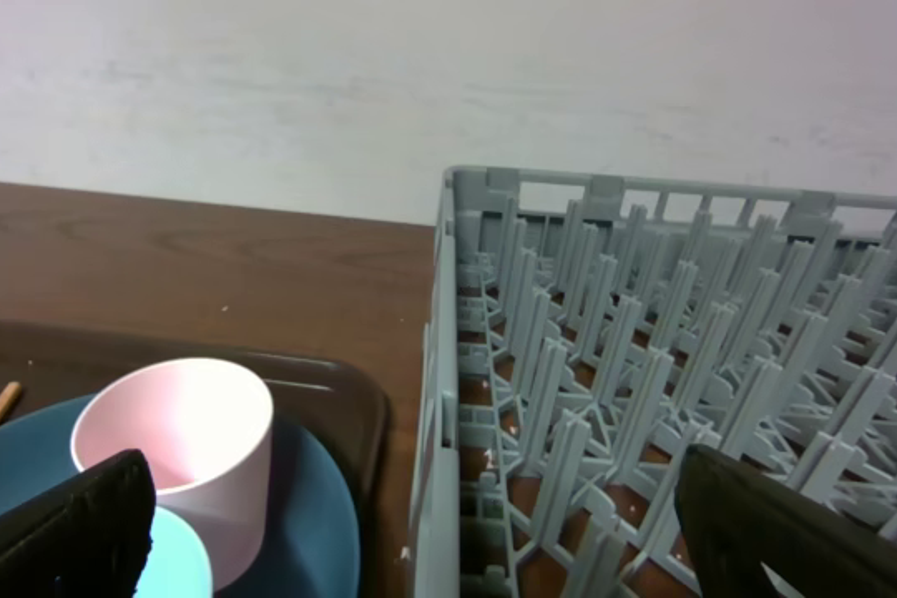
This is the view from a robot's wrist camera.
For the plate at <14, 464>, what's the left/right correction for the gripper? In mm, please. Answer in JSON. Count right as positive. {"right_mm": -183}
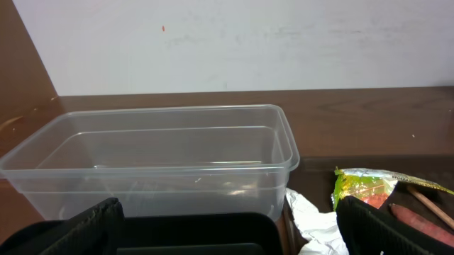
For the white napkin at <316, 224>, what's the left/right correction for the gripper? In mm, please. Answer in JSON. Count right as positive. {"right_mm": 96}
